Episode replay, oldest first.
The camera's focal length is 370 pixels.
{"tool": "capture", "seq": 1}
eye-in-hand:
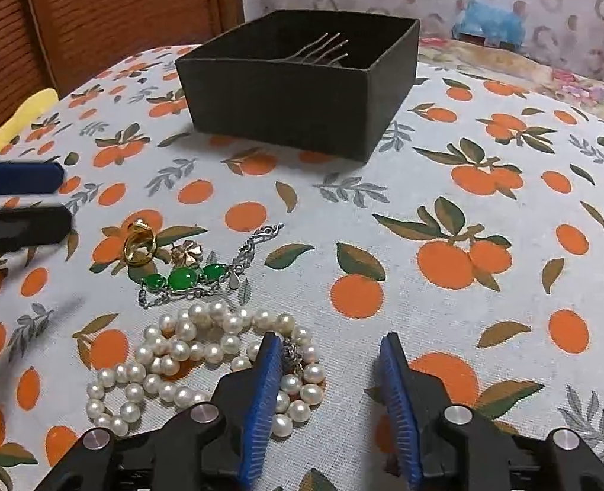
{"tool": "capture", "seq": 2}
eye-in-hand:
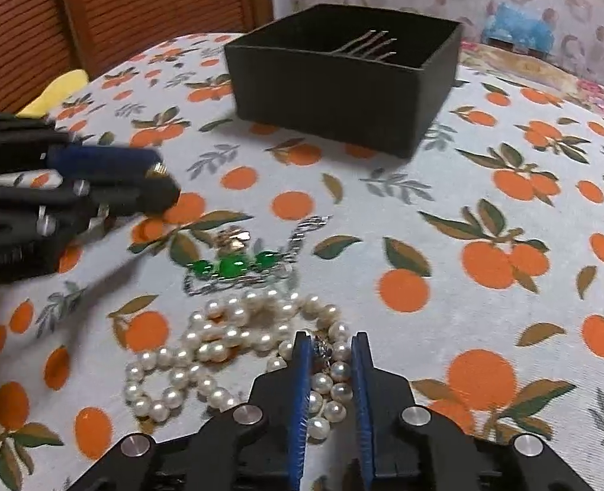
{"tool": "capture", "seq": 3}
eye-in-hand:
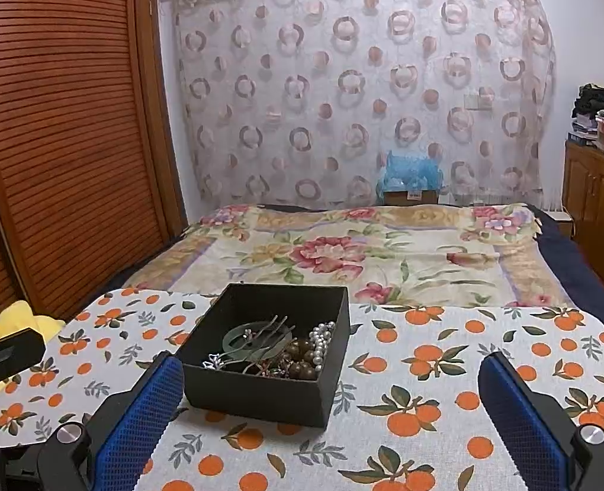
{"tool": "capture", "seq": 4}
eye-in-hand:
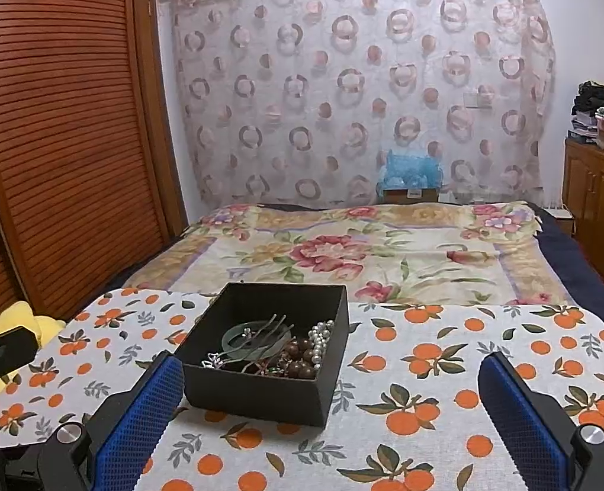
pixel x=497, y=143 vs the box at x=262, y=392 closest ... box at x=262, y=392
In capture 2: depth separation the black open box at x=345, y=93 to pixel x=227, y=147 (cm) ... 3.6
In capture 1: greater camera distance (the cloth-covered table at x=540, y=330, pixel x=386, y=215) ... pixel x=386, y=215
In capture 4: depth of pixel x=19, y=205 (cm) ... 77.2
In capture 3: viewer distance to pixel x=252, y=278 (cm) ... 111.7
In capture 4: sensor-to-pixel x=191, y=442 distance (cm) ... 26.2
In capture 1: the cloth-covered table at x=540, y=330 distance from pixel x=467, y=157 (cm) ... 11.7
